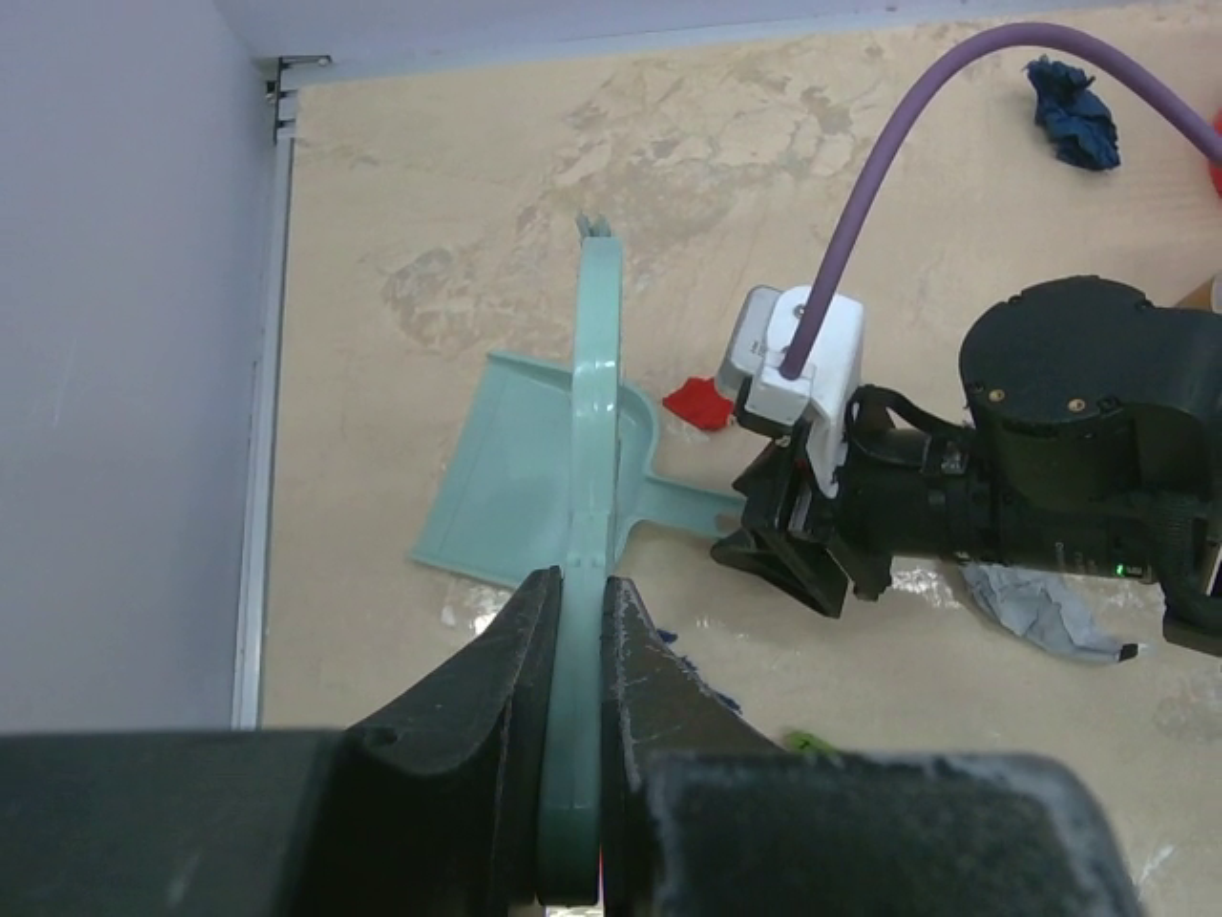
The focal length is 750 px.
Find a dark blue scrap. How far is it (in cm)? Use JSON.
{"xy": [1075, 119], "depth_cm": 51.3}
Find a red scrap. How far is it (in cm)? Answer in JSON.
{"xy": [694, 402], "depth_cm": 47.6}
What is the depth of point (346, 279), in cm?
51.6
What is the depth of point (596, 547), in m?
0.145
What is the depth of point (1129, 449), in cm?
22.2
